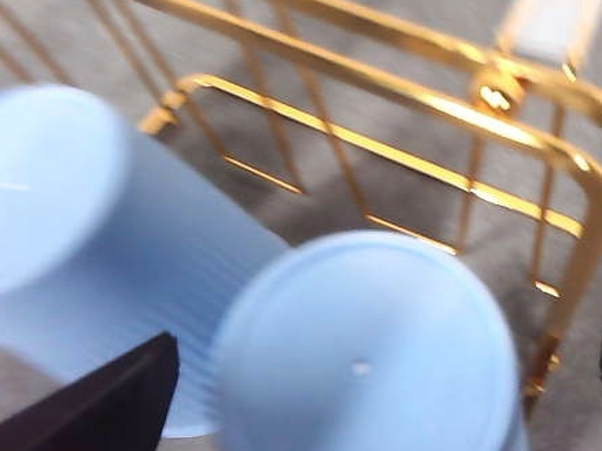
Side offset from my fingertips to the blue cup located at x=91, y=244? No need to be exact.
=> Left by 0.07 m.
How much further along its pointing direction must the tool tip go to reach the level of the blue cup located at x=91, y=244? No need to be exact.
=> Approximately 0.02 m.
